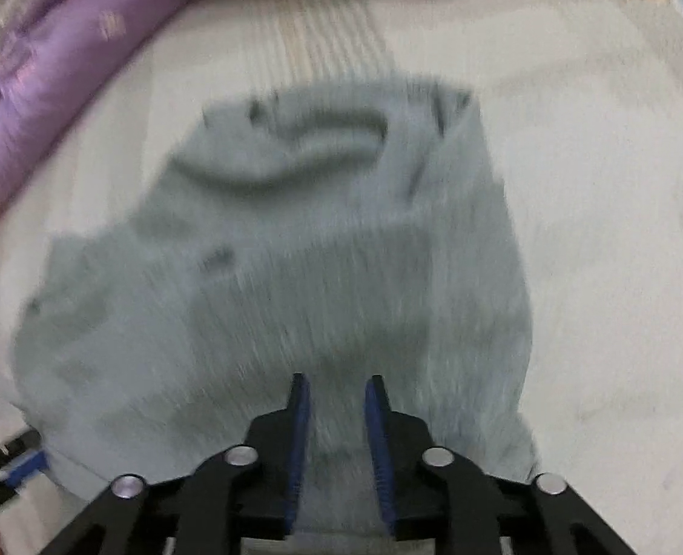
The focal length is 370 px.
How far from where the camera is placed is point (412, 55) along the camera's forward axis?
19.1cm

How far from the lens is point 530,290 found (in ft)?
0.48

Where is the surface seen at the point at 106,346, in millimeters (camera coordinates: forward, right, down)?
(203, -149, 42)

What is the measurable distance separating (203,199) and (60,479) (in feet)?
0.97

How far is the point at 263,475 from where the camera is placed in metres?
0.07

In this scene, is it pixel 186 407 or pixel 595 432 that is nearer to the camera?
pixel 595 432

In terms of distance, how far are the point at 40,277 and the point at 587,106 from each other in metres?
0.52

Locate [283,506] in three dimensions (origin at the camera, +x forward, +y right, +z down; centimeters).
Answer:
(6.2, -1.1, 4.4)

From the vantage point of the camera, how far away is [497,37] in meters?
0.17

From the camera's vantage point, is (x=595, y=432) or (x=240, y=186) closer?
(x=595, y=432)

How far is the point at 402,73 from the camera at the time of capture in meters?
0.19

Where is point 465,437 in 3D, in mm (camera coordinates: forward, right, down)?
(129, 48, 61)

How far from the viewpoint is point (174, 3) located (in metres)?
0.29

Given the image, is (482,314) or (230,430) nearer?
(482,314)

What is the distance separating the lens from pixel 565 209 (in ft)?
0.48

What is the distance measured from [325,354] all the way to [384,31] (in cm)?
19.9

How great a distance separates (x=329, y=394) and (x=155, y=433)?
0.361ft

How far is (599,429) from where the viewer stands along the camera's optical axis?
4.77 inches

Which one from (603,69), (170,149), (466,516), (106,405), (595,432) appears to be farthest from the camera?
(170,149)

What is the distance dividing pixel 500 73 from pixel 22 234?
0.59 meters

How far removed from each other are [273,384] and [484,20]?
0.23 m

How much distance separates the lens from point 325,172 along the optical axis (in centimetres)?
16.9

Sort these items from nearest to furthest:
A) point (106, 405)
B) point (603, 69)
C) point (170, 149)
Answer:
1. point (603, 69)
2. point (106, 405)
3. point (170, 149)
